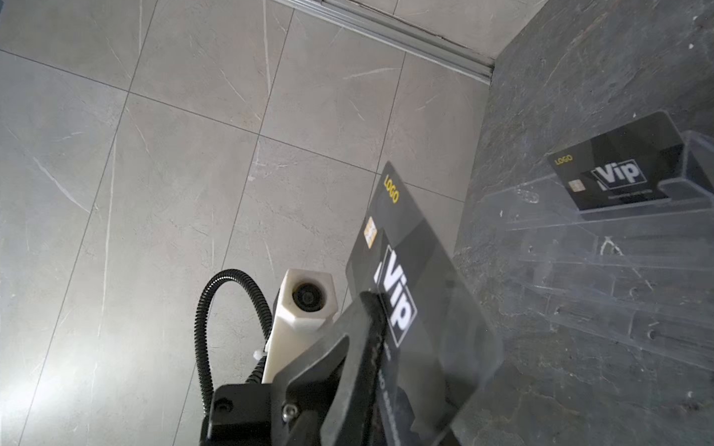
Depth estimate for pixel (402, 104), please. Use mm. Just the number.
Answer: 740
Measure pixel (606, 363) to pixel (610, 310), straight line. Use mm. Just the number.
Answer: 42
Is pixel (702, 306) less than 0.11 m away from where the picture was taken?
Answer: no
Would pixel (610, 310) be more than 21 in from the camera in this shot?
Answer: no
